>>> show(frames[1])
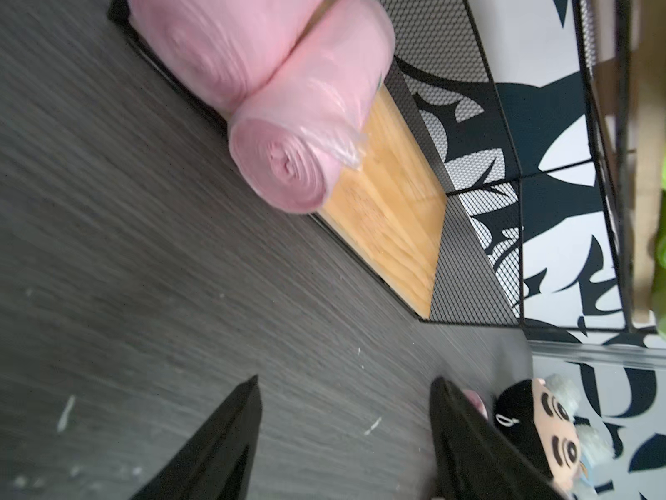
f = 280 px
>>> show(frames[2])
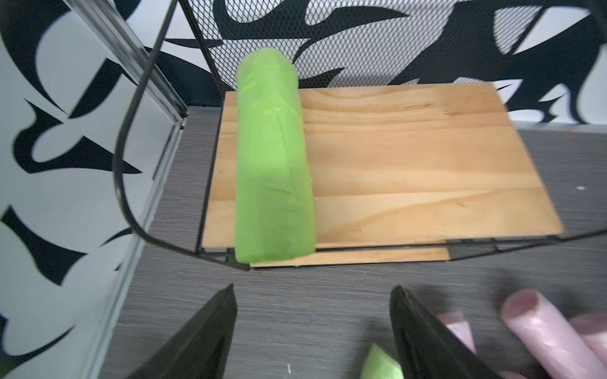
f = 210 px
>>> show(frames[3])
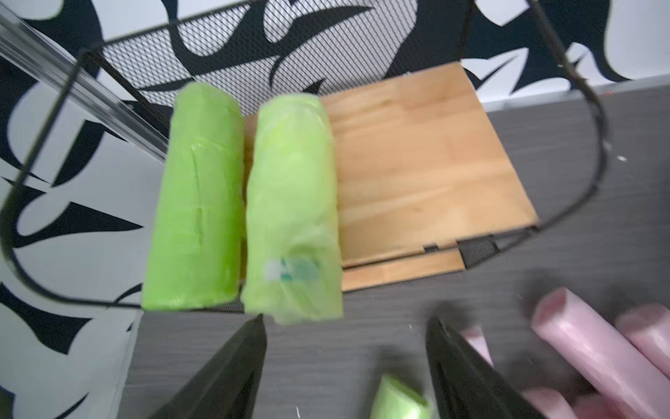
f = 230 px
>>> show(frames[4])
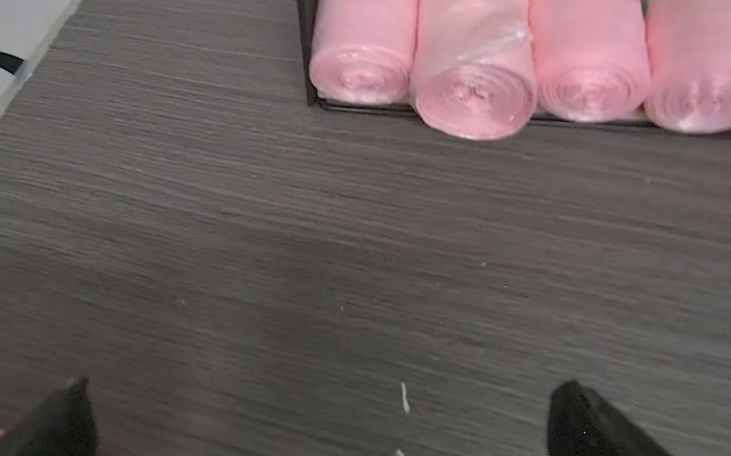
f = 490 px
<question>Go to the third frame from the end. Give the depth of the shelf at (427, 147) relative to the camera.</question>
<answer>19 cm.</answer>
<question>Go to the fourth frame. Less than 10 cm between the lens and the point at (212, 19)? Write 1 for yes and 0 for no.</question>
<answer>0</answer>
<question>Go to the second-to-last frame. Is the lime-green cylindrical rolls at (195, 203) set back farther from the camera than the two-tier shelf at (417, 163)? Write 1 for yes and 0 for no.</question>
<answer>0</answer>
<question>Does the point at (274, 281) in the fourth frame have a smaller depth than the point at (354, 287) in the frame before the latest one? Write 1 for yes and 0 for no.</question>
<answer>1</answer>
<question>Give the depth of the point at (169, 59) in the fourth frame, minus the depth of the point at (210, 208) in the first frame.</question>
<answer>13 cm.</answer>
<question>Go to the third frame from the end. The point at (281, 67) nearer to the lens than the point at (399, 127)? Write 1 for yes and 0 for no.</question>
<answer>1</answer>
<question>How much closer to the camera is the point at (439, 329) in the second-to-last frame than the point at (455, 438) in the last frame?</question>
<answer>12 cm.</answer>
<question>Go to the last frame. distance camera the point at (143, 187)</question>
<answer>24 cm.</answer>
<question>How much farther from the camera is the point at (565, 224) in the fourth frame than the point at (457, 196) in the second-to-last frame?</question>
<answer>7 cm.</answer>
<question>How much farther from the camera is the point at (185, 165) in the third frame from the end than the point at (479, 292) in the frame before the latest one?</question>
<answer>9 cm.</answer>
